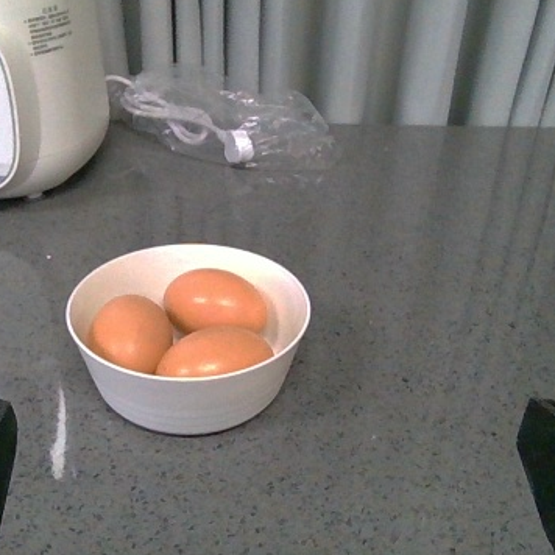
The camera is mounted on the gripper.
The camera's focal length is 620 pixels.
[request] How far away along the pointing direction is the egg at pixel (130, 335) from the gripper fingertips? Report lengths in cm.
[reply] Around 16.4 centimeters.
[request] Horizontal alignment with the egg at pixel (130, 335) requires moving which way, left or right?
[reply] Left.
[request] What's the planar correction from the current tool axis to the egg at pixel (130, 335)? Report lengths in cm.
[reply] Left 4.4 centimeters; down 10.1 centimeters.
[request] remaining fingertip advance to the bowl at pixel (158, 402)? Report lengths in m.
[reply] Around 0.132 meters.
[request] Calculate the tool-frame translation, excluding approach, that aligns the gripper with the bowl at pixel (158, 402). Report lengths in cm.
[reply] Left 2.9 centimeters; down 11.3 centimeters.
